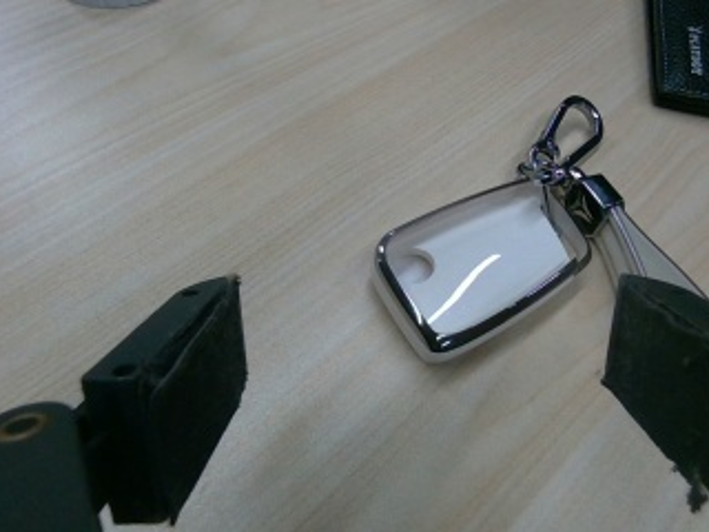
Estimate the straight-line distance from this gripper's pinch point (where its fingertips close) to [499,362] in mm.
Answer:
39

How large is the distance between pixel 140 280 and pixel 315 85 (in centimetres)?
10.5

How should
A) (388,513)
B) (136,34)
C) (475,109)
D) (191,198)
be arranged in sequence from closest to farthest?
(388,513), (191,198), (475,109), (136,34)

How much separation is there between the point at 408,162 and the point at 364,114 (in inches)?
1.20

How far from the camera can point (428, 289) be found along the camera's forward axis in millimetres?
134

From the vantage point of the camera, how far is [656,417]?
75 millimetres

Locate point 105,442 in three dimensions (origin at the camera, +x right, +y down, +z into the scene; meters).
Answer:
(-0.032, 0.023, 0.065)

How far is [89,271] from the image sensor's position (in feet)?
0.496

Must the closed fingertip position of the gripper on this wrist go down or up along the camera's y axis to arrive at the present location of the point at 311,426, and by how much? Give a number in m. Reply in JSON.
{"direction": "down", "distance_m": 0.034}

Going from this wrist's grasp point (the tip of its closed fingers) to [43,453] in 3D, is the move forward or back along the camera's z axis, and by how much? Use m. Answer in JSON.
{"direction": "back", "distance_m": 0.055}

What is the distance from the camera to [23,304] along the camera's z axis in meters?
0.145

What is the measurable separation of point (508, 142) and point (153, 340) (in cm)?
15.3

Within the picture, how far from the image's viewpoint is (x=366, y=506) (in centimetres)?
11.6

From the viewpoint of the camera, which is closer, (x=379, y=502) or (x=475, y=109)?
(x=379, y=502)

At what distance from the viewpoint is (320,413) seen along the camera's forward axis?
0.128m

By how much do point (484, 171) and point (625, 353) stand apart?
0.105 metres

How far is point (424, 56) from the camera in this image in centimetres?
21.0

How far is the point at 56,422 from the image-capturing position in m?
0.063

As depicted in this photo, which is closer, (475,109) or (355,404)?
(355,404)

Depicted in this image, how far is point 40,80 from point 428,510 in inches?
8.33

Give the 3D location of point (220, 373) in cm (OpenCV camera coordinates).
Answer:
(-2.3, 1.9, 8.6)

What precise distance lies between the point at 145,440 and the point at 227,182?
0.391ft

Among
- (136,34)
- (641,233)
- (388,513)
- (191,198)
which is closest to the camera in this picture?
(388,513)

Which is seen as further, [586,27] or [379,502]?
[586,27]

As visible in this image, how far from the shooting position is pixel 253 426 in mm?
126

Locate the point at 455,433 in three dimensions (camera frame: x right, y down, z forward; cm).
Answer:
(2.7, 4.4, 12.5)

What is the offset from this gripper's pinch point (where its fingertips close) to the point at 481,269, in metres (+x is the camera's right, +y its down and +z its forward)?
(0.019, -0.007, 0.026)
